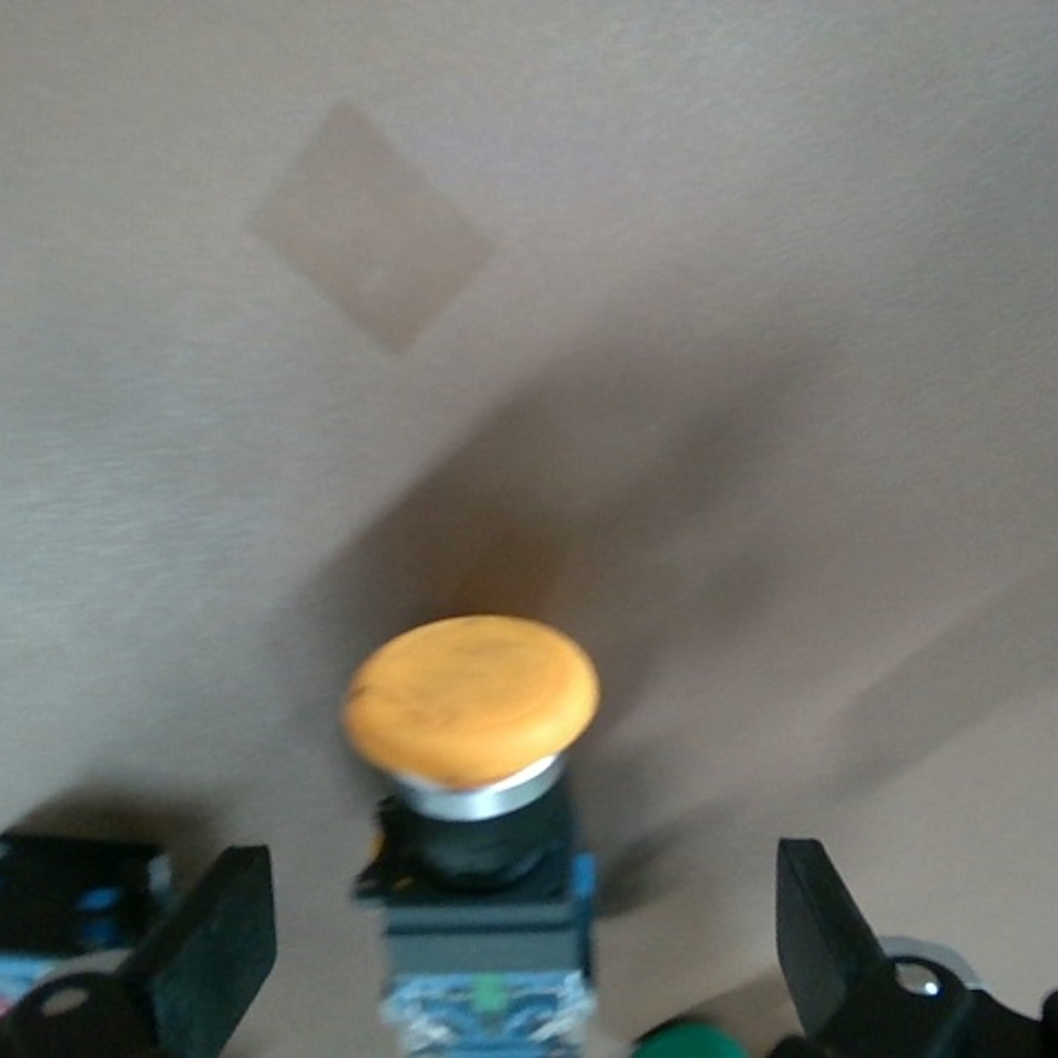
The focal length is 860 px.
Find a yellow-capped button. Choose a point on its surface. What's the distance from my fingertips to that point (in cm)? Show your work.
Where the fingertips would meet: pixel (530, 861), depth ≈ 16.4 cm
Yellow-capped button: pixel (468, 699), depth ≈ 12.9 cm
Ahead = object depth - fingertip depth = 12.9 - 16.4 = -3.5 cm
Right of the fingertips ≈ -0.7 cm
Down from the fingertips ≈ -3.8 cm
Distance = √(ahead² + right² + down²) = √((-3.5)² + (-0.7)² + (-3.8)²) = 5.2 cm
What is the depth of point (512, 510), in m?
0.143
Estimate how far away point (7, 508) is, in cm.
14.2
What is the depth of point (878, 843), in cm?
17.0
